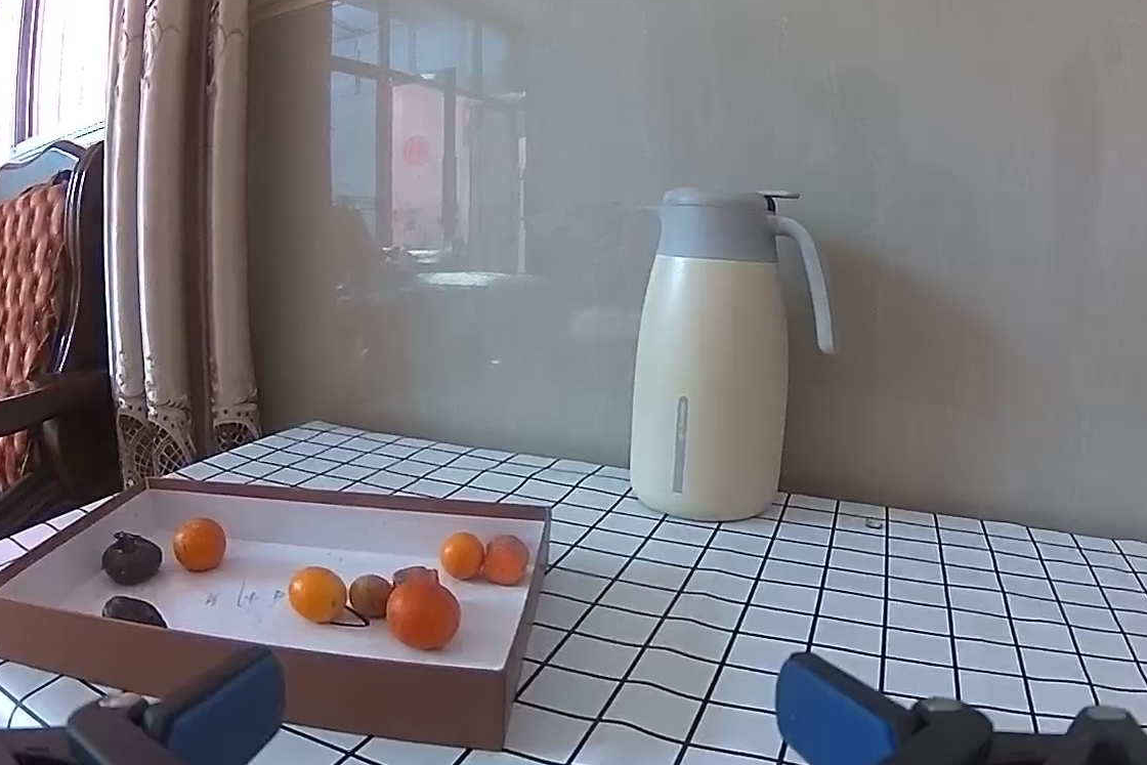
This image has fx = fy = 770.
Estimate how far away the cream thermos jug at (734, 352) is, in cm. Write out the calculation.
Physical size ≈ 27.1 cm
Edges: (716, 521), (752, 191)
Apparent size = √((752 - 716)² + (521 - 191)²) = 332 px
Distance = focal length × physical size / apparent size = 770 × 27.1 / 332 = 62.9 cm
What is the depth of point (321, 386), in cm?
93.3
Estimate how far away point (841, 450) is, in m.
0.686
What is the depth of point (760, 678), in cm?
40.6
